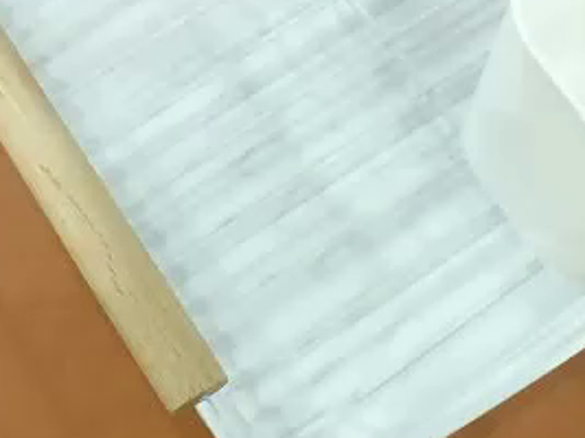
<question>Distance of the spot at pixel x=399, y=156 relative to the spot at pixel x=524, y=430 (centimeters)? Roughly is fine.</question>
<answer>11</answer>
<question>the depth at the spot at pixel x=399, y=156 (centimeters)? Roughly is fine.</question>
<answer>31</answer>
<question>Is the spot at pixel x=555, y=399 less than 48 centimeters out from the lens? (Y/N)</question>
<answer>Y</answer>
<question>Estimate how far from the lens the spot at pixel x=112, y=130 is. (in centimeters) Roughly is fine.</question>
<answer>31</answer>
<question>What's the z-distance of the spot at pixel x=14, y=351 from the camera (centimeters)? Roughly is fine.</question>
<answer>30</answer>
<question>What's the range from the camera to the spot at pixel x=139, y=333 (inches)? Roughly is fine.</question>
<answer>6</answer>
